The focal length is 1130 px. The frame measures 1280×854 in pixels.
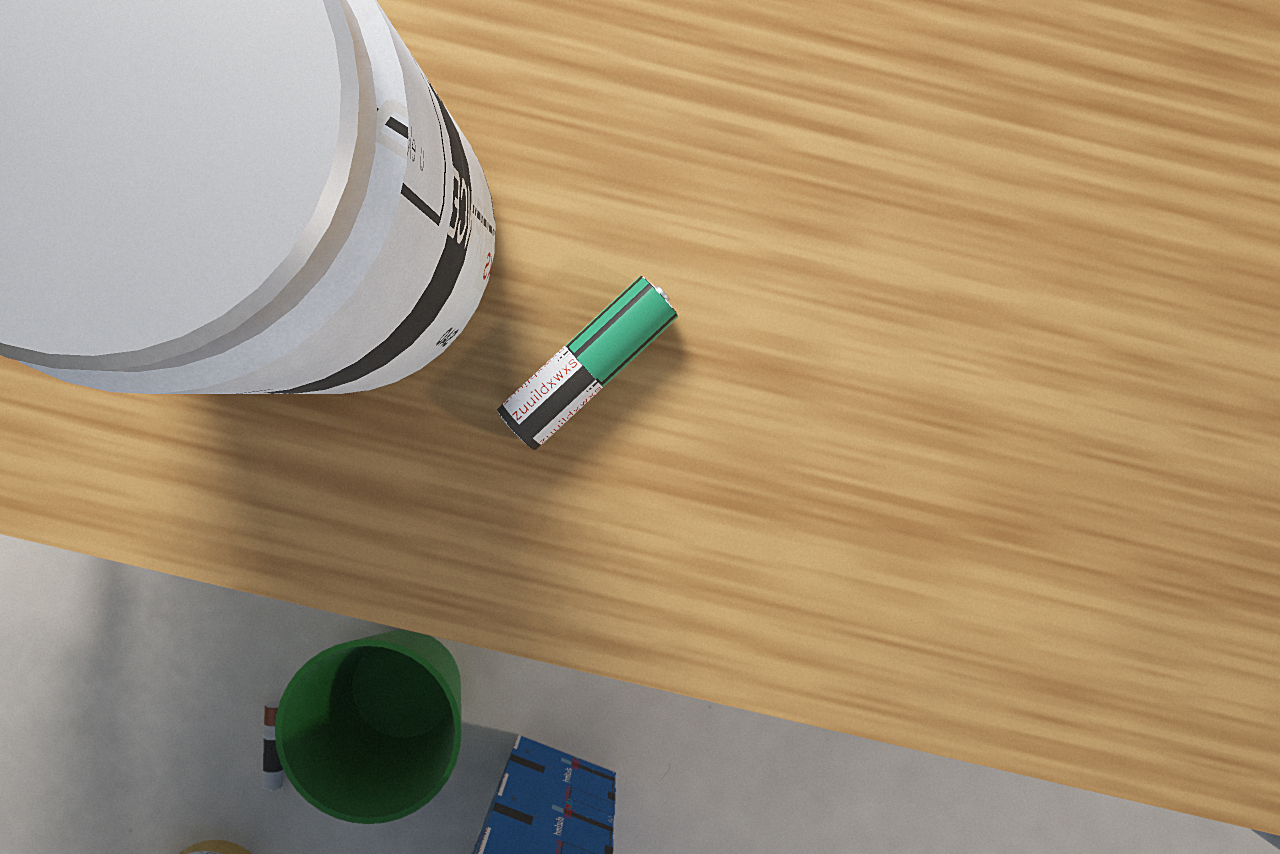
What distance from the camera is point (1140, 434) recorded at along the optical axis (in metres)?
0.294

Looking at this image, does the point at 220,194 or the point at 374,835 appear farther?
the point at 374,835

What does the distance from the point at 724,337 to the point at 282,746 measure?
34.0 cm

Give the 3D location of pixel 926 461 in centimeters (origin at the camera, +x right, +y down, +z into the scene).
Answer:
(7.5, 0.9, 29.4)

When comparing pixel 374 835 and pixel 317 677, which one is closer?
pixel 317 677

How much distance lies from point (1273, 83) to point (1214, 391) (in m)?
0.081

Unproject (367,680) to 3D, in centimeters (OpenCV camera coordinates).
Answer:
(-14.5, 13.5, 59.9)

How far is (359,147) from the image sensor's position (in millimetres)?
159

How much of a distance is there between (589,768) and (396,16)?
420 mm

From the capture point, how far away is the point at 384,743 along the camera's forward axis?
23.28 inches

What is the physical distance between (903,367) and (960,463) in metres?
0.029

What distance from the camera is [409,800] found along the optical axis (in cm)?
52.9

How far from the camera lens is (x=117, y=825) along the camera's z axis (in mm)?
605

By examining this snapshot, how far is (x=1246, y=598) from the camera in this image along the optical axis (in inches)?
11.62

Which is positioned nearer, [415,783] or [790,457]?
[790,457]

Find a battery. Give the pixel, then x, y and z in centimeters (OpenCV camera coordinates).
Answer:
(588, 362), at (-1.3, -1.6, 27.8)

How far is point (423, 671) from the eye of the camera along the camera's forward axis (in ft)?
1.967

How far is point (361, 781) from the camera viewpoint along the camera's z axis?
1.808ft
